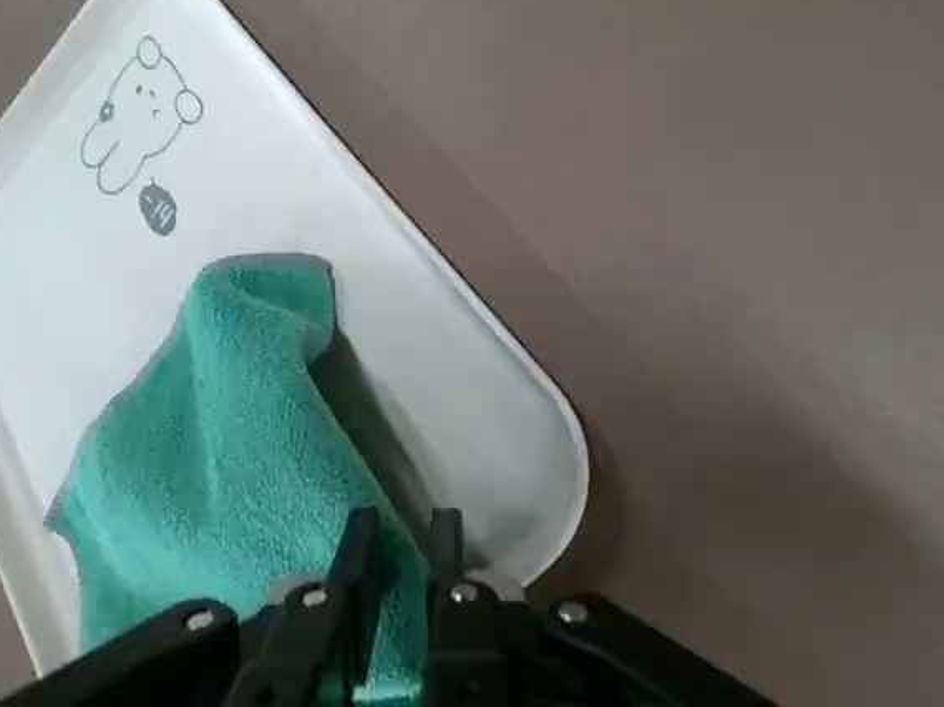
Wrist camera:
In this picture, the green cloth located at (224, 458) is left of the gripper or right? left
Forward distance along the approach axis, fingertips to the green cloth located at (224, 458) in cm? Number only. 2.7
